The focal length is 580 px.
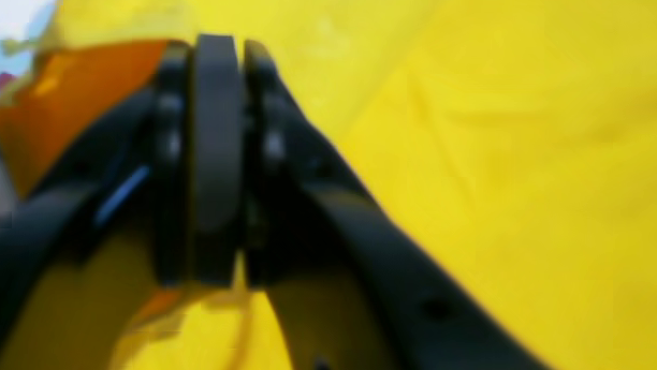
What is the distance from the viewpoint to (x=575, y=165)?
0.762ft

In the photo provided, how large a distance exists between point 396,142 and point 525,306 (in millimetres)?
71

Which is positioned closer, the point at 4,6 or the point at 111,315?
the point at 111,315

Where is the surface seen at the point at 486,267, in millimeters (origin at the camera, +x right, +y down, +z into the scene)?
(53, 28, 224)

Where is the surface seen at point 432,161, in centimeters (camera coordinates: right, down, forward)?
(3.6, -0.9, 22.1)

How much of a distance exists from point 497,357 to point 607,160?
19.1cm

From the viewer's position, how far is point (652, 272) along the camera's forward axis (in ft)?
0.770

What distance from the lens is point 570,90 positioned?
0.232 metres

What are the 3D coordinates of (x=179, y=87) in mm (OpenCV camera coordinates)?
(-26, -17, 98)

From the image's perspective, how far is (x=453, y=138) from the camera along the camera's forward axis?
8.70 inches

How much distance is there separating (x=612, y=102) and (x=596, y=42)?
23mm

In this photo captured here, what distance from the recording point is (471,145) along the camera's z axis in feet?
0.730

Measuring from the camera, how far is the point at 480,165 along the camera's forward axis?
0.734ft

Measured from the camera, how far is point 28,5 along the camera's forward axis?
0.599 ft

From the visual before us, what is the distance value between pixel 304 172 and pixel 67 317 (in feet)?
0.129

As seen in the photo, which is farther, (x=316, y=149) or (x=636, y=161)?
(x=636, y=161)

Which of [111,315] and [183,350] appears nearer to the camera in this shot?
[111,315]

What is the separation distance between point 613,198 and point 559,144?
0.027m

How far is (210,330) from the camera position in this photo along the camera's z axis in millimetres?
196

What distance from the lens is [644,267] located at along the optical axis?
9.22 inches
